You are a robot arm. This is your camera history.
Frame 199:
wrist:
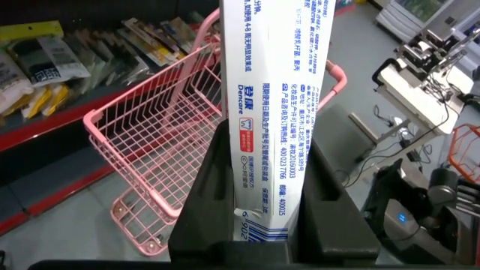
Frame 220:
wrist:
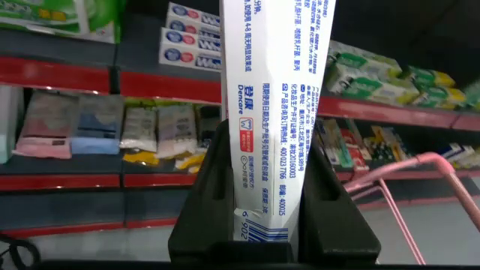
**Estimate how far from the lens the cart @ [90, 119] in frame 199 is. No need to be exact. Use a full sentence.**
Measured from the camera, the cart @ [90, 119] in frame 199 is 0.5 metres away.

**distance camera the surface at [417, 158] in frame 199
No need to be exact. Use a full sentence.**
The depth of the surface at [417, 158] in frame 199 is 2.0 metres.

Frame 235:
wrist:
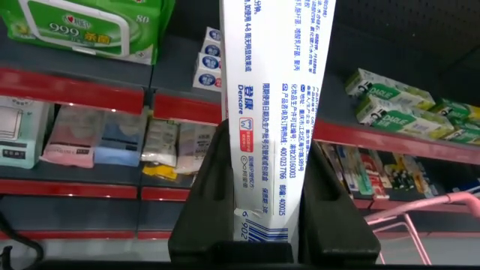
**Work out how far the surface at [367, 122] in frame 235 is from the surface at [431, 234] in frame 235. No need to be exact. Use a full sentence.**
Measured in 3D, the distance from the surface at [367, 122] in frame 235 to the surface at [431, 234] in frame 235 is 1.5 metres.

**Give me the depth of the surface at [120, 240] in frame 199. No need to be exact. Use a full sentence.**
The distance between the lens and the surface at [120, 240] in frame 199 is 1.1 metres.

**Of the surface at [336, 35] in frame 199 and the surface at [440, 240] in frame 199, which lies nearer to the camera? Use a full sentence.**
Looking at the surface at [336, 35] in frame 199 and the surface at [440, 240] in frame 199, what sits nearer the lens is the surface at [440, 240] in frame 199.

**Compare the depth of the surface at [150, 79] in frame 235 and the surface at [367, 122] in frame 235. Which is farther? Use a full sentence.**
Between the surface at [150, 79] in frame 235 and the surface at [367, 122] in frame 235, the object deeper in the scene is the surface at [367, 122] in frame 235.

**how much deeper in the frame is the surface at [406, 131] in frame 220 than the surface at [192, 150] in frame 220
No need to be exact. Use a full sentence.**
The difference in camera distance, the surface at [406, 131] in frame 220 minus the surface at [192, 150] in frame 220, is 0.5 metres.

